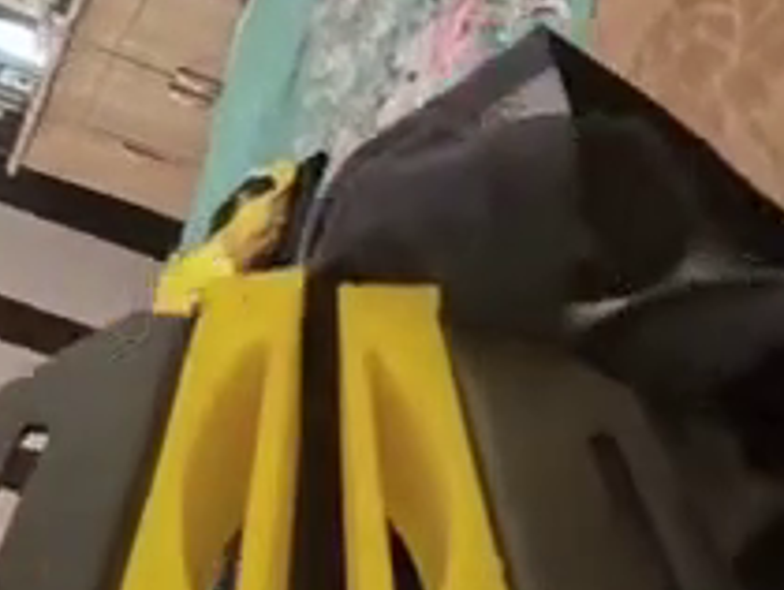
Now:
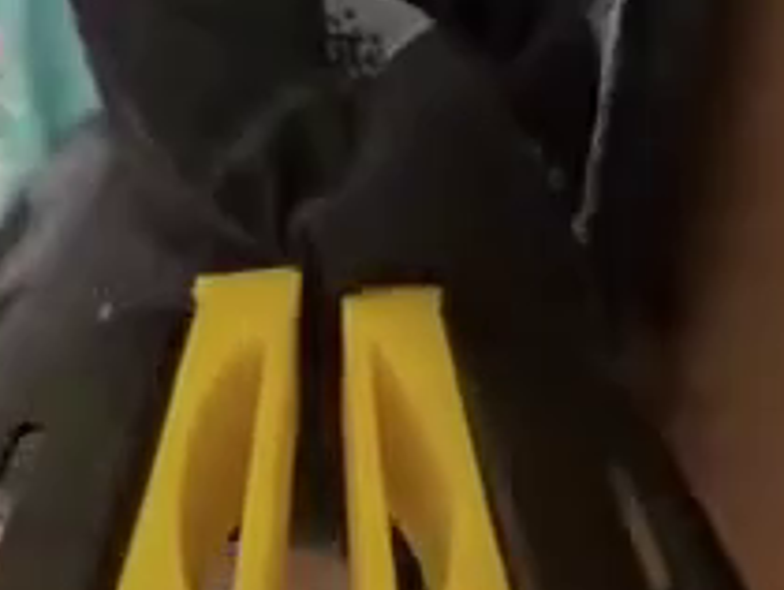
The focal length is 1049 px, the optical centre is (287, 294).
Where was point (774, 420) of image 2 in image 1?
out of view
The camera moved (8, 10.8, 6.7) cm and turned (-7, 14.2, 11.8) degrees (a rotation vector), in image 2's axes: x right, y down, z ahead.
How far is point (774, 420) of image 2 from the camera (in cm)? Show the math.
Same point in image 1: out of view, so can't triangulate
Estimated depth ~ 19.9 cm
